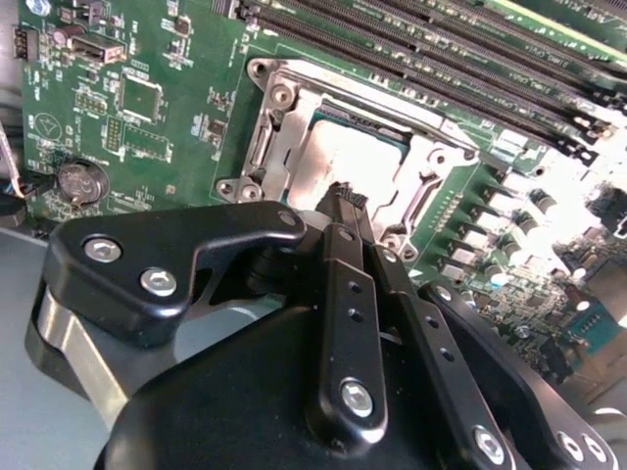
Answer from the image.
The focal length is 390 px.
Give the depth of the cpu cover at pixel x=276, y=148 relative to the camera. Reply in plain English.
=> Measured from the camera, the cpu cover at pixel x=276, y=148 is 0.163 meters away.
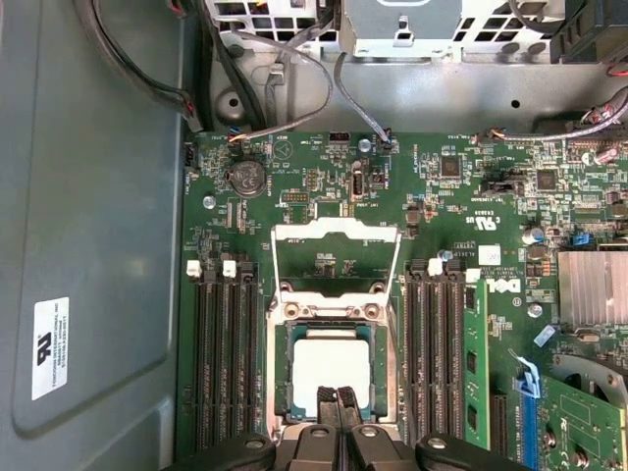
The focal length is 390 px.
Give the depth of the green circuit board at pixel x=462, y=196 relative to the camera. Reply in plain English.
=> Measured from the camera, the green circuit board at pixel x=462, y=196 is 0.233 meters away.
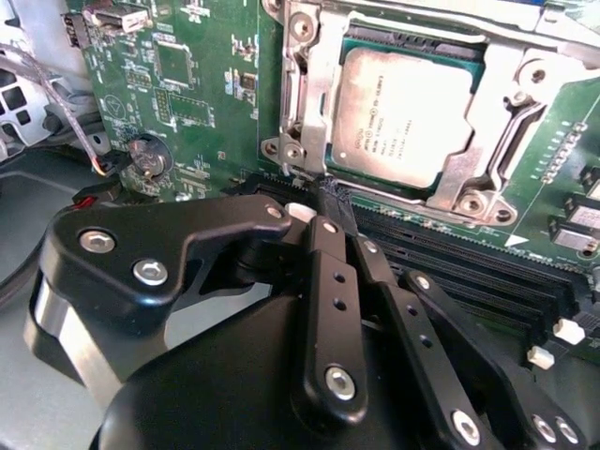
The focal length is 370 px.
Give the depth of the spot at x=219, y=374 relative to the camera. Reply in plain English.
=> Measured from the camera, the spot at x=219, y=374 is 0.063 meters away.
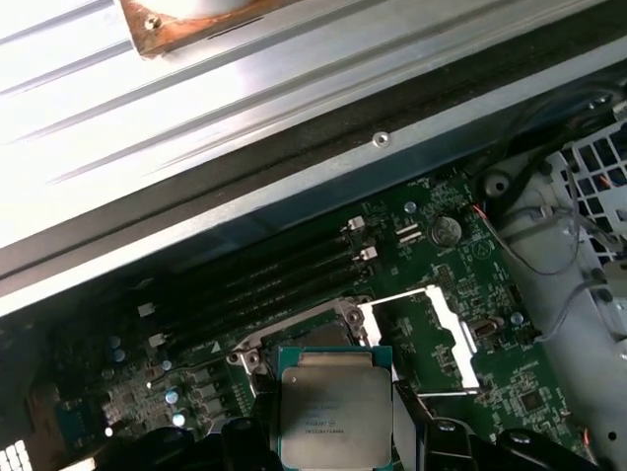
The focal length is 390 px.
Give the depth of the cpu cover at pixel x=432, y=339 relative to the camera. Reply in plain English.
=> Measured from the camera, the cpu cover at pixel x=432, y=339 is 0.254 meters away.
